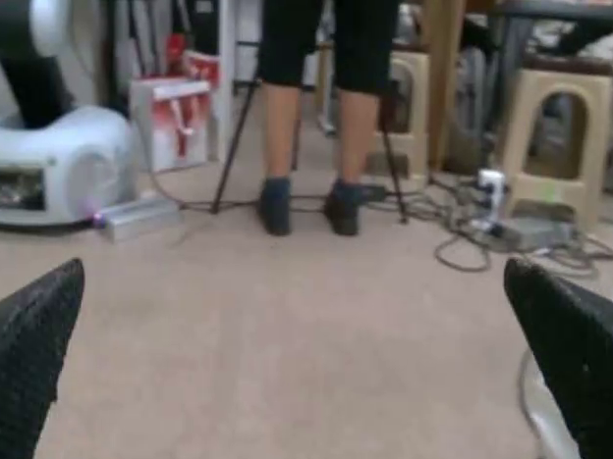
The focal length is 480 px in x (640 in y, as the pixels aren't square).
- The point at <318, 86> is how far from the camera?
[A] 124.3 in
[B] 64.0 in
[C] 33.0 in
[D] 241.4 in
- [A] 124.3 in
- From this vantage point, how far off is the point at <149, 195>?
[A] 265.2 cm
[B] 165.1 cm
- [B] 165.1 cm
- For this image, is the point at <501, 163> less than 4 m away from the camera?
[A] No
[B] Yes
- [B] Yes
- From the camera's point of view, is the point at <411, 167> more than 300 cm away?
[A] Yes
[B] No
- [B] No
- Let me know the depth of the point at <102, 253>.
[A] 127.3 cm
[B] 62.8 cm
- [A] 127.3 cm
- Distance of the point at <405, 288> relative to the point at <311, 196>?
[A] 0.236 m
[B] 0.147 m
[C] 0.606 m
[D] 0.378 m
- [C] 0.606 m
